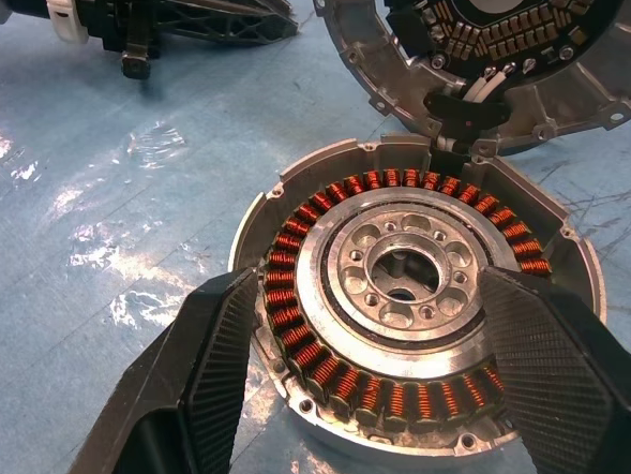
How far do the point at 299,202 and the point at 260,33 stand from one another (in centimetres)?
13.4

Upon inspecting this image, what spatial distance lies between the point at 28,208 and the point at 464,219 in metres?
0.168

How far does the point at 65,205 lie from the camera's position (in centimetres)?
17.1

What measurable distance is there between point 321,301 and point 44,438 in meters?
0.091

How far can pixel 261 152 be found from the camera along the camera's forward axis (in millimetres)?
186

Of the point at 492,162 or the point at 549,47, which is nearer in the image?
the point at 549,47

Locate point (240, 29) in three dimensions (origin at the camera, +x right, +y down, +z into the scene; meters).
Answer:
(-0.039, -0.108, 0.218)

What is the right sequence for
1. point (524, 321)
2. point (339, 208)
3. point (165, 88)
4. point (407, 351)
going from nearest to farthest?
point (524, 321)
point (407, 351)
point (339, 208)
point (165, 88)

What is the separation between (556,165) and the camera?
0.565ft

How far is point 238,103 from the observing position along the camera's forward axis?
0.205 m

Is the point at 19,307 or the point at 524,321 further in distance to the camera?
the point at 19,307

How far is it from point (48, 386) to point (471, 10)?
0.536 ft

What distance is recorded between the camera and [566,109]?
0.370ft

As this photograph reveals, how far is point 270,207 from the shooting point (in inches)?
5.06

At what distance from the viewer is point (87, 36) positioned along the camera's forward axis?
0.667ft

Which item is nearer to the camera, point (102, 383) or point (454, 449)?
point (454, 449)

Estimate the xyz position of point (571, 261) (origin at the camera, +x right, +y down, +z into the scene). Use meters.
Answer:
(0.071, 0.007, 0.115)

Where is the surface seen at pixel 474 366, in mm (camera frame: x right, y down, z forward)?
(38, 31, 101)

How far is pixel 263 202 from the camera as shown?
126 millimetres

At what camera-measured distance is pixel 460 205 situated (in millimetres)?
128

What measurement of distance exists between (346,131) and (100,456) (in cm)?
16.2

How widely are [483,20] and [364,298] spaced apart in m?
0.079

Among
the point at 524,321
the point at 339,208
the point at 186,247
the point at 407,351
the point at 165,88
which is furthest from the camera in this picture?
the point at 165,88
